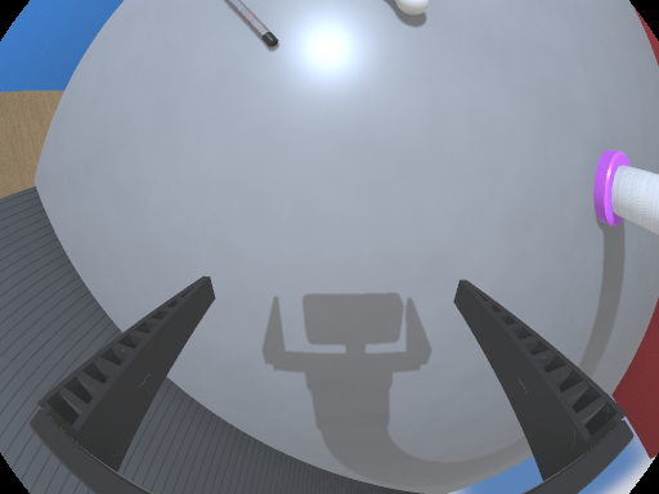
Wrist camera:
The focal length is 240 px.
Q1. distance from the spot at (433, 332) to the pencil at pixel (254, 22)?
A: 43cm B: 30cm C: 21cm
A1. B

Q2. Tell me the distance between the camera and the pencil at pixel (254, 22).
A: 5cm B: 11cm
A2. B

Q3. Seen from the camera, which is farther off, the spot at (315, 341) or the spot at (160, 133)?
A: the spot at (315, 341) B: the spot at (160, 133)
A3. A

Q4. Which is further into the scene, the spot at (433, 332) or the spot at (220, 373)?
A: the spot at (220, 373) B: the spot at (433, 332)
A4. A

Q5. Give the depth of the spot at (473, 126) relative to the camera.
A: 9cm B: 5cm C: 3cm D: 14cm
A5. D

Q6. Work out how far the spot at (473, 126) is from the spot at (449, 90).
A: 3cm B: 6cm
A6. A

